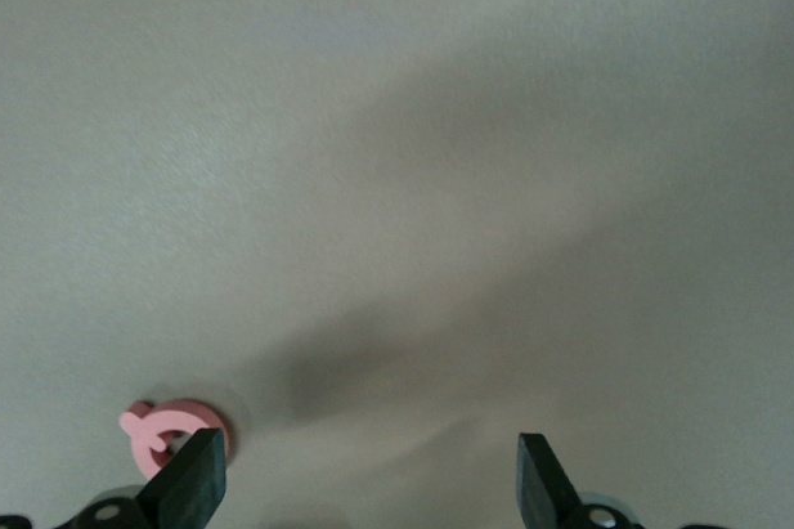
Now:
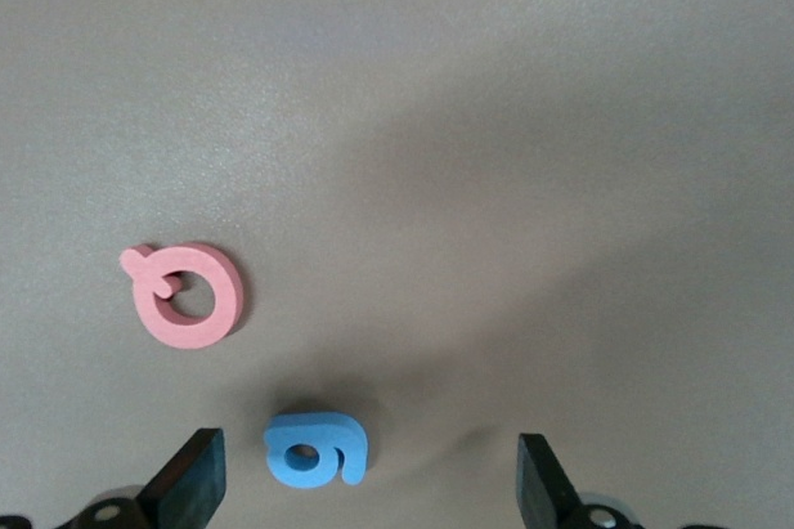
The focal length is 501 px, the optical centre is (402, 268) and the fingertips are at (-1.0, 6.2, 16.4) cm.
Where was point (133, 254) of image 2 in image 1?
[130, 416]
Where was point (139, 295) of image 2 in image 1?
[137, 450]
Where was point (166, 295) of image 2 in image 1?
[161, 449]
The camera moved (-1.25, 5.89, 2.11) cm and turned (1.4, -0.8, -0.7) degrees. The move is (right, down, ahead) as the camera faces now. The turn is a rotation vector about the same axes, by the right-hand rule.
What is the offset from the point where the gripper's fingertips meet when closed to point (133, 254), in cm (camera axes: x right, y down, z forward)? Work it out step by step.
Match in image 1: (130, 416)
Lens distortion: small
Corrected for the turn = (130, 416) rotated by (-1.4, 0.8, 0.7) degrees = (135, 425)
Shift in y = 425 - 254 = 171 px
Pixels from centre = 425 - 268 = 157 px
Depth = (focal length * move down - pixels from centre * move ahead) / shift = (501 * 5.89 - 157 * 2.11) / 171 = (2950.89 - 331.27) / 171 = 2619.62 / 171 = 15.3 cm
Right of the camera = (x - centre x) * depth / focal length = (133 - 402) * 15.3 / 501 = -8.2 cm
Down from the camera = (y - centre y) * depth / focal length = (254 - 268) * 15.3 / 501 = -0.4 cm
From the fingertips = (right, down, depth) - fingertips = (-8.2, -0.4, 15.3) - (-1.0, 6.2, 16.4) = (-7.2, -6.6, -1.1) cm
Between the fingers? no
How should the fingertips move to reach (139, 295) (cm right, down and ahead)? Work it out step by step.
Match in image 1: (137, 450)
Lens distortion: small
Corrected for the turn = (137, 450) rotated by (-1.4, 0.8, 0.7) degrees = (141, 459)
Shift in y = 459 - 295 = 164 px
Pixels from centre = 459 - 268 = 191 px
Depth = (focal length * move down - pixels from centre * move ahead) / shift = (501 * 5.89 - 191 * 2.11) / 164 = (2950.89 - 403.01) / 164 = 2547.88 / 164 = 15.5 cm
Right of the camera = (x - centre x) * depth / focal length = (139 - 402) * 15.5 / 501 = -8.1 cm
Down from the camera = (y - centre y) * depth / focal length = (295 - 268) * 15.5 / 501 = 0.8 cm
From the fingertips = (right, down, depth) - fingertips = (-8.1, 0.8, 15.5) - (-1.0, 6.2, 16.4) = (-7.1, -5.4, -0.9) cm
Between the fingers? no
